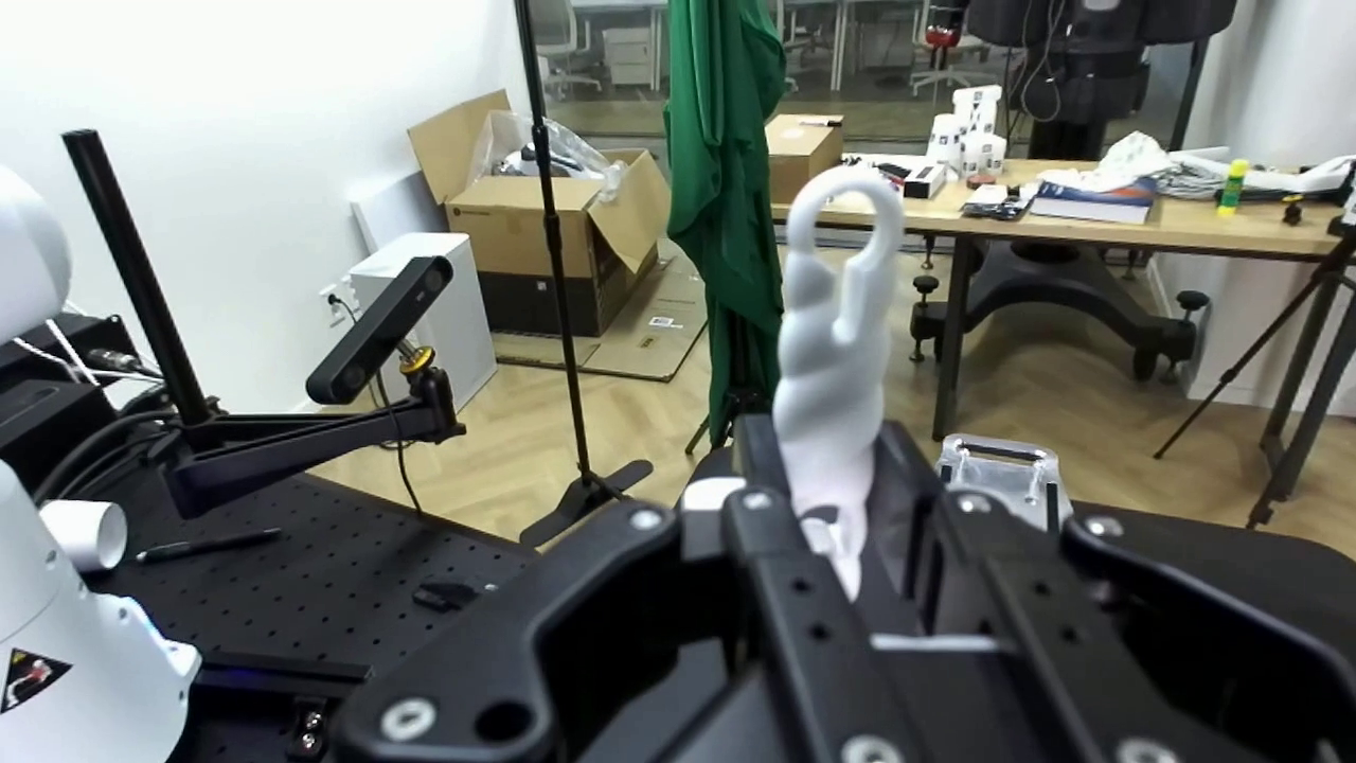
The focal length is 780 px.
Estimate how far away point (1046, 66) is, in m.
2.212
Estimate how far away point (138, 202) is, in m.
1.864
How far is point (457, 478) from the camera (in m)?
2.221
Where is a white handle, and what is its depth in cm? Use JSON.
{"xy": [831, 383], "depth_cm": 15.8}
